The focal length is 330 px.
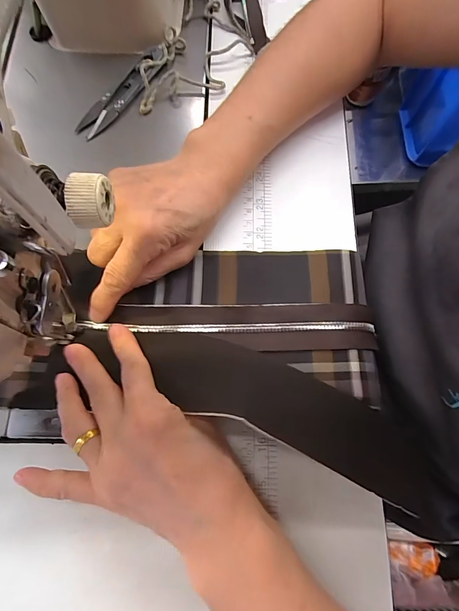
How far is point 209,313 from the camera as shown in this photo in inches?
9.28

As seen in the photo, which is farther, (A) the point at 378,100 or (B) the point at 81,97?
(A) the point at 378,100

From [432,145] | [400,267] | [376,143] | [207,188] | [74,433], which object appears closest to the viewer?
[74,433]

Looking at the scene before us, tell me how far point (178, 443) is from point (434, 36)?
321 millimetres

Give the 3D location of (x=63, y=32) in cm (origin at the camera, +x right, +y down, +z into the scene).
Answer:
(-14.5, -24.0, 28.4)

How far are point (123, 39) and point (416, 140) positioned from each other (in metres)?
0.495

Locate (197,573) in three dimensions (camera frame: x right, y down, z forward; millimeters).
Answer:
(-15, 133, 168)

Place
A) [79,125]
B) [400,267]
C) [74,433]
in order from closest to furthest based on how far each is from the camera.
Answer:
[74,433] < [79,125] < [400,267]

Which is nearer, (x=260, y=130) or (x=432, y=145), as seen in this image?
(x=260, y=130)

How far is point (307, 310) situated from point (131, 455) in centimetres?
14.3

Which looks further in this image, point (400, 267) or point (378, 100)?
point (378, 100)

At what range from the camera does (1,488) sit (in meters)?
0.210

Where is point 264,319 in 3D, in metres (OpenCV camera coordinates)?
(0.026, 0.010, 0.234)

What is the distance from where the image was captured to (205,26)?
305 mm

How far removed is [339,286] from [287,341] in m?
0.057

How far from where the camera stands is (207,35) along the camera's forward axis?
1.009ft

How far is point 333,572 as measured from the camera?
0.201m

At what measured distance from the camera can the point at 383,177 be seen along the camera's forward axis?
560 millimetres

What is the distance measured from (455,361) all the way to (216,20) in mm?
354

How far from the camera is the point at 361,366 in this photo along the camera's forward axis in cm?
22.6

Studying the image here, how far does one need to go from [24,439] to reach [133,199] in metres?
0.169

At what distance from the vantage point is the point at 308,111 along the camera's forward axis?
25.3 centimetres

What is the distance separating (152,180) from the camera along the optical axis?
0.209m
